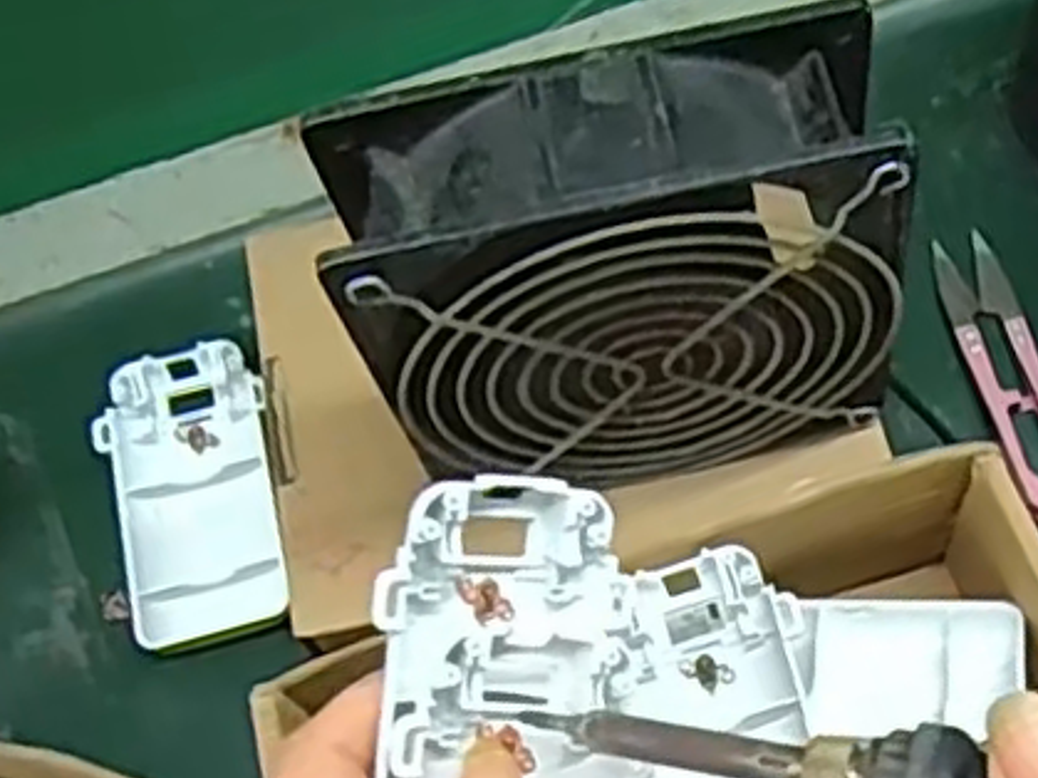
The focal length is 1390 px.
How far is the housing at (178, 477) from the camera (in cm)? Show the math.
Edges: (164, 354), (223, 639)
Physical size: about 8.8 cm
Apparent size = sqrt((223 - 164)^2 + (639 - 354)^2) = 291 px
Depth = focal length * physical size / apparent size = 1390 * 8.8 / 291 = 42.0 cm
